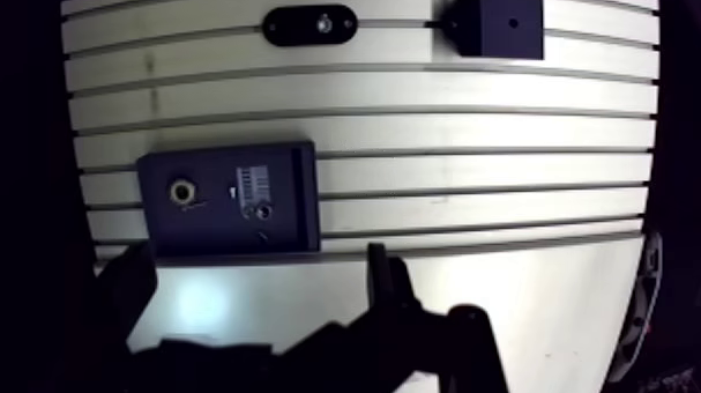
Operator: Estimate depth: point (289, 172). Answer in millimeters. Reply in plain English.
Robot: From the viewpoint of this photo, point (289, 172) is 509 millimeters away.
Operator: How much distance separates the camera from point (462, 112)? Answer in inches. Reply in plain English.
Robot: The estimated depth of point (462, 112) from the camera is 20.1 inches.
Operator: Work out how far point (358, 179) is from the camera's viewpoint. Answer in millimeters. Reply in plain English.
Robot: From the lens, point (358, 179) is about 524 millimeters away.
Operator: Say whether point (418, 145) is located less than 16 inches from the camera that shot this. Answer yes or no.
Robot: No
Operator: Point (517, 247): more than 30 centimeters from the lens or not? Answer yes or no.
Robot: Yes
